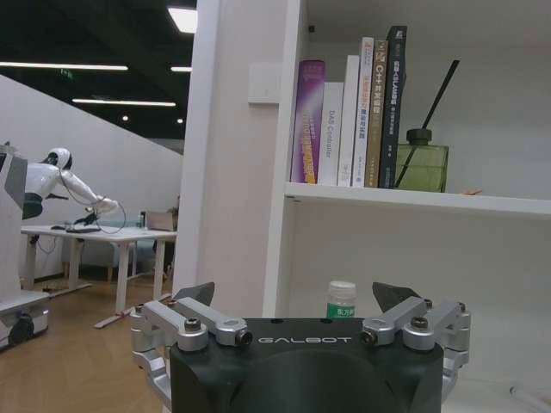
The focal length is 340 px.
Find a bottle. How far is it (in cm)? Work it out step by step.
Position in the image: (341, 301)
Edges: (328, 298), (354, 300)
Span in pixels = sqrt((354 - 328)^2 + (300 - 298)^2) = 26 px
Real span: about 3.8 cm
Distance = focal length * real span / span in pixels = 340 * 3.8 / 26 = 49.7 cm
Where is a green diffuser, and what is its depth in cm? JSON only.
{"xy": [422, 163], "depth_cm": 56.7}
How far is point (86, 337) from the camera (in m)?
2.443
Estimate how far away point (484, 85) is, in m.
0.672
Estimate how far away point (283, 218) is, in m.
0.502
